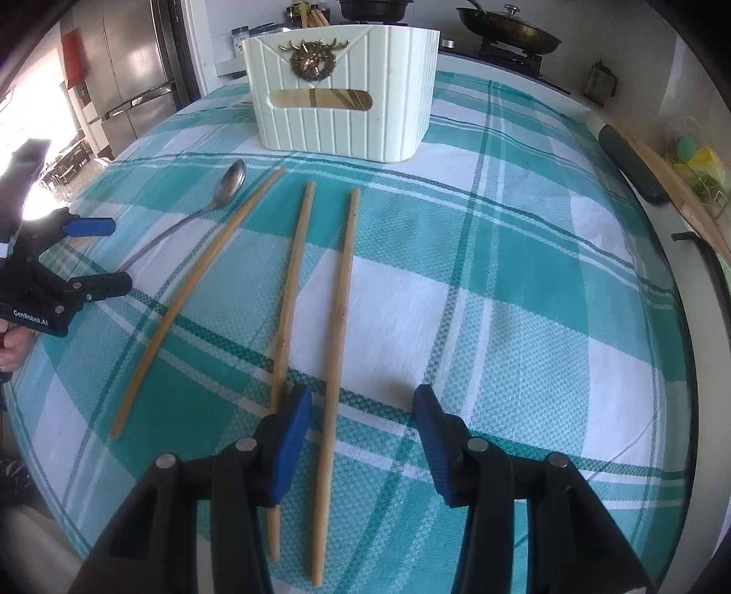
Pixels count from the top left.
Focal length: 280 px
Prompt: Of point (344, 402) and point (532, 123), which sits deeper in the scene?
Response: point (532, 123)

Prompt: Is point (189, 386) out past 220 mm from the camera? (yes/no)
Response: no

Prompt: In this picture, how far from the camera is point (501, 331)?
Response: 139 mm

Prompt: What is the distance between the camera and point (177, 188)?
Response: 216 mm

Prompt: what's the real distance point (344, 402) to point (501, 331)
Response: 90 mm

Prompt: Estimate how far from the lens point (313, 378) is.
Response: 129 mm

